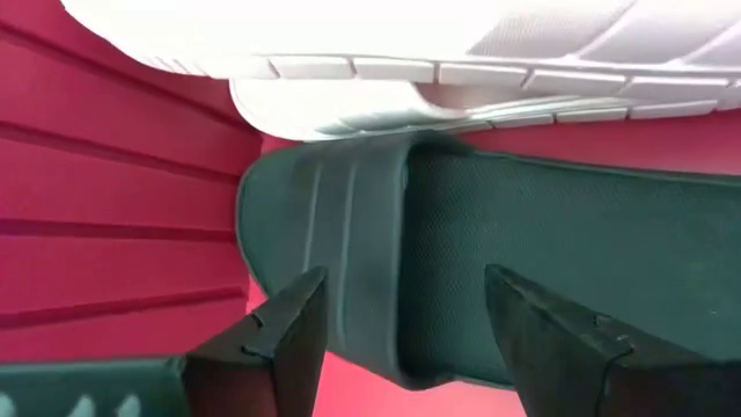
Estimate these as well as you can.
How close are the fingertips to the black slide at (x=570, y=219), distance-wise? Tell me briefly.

The black slide at (x=570, y=219) lies roughly 2.6 inches from the fingertips.

